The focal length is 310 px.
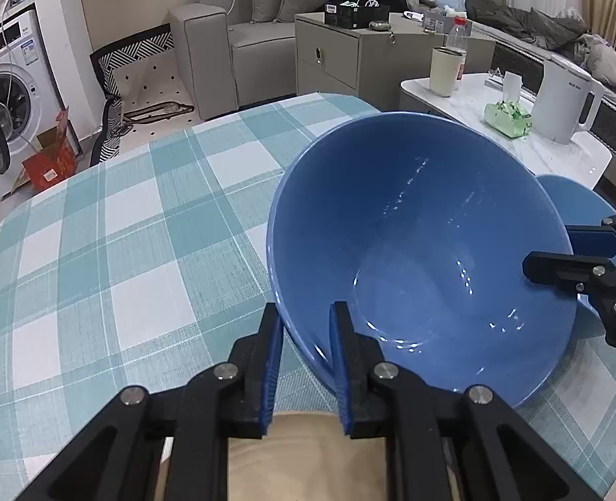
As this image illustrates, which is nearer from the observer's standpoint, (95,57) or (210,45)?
(210,45)

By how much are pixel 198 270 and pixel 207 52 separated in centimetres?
116.8

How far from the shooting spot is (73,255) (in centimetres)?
28.4

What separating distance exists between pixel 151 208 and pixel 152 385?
0.681ft

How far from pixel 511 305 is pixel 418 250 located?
7.4cm

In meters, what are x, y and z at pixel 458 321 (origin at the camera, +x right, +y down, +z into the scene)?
(0.097, 0.047, 0.180)

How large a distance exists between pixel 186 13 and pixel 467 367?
1.53 m

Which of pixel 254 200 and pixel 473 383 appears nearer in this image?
pixel 473 383

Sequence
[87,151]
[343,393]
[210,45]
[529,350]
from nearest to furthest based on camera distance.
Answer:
[343,393]
[529,350]
[210,45]
[87,151]

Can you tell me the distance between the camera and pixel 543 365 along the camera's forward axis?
0.367ft

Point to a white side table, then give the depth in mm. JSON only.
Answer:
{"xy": [563, 148], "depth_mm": 594}

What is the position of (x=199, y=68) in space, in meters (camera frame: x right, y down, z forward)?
(-0.461, -0.755, 1.082)

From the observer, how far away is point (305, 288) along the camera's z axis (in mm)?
149

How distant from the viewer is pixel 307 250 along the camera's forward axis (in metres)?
0.16

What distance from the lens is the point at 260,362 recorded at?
0.285 feet

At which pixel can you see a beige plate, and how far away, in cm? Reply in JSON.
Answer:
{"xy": [305, 477], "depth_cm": 16.0}

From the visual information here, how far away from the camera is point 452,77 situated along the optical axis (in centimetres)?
66.8

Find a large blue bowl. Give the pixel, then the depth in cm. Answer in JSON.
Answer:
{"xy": [416, 249], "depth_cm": 20.1}

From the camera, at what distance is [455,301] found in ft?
0.62

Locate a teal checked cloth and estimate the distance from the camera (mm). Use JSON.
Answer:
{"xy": [108, 249], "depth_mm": 291}

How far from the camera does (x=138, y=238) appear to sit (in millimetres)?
300
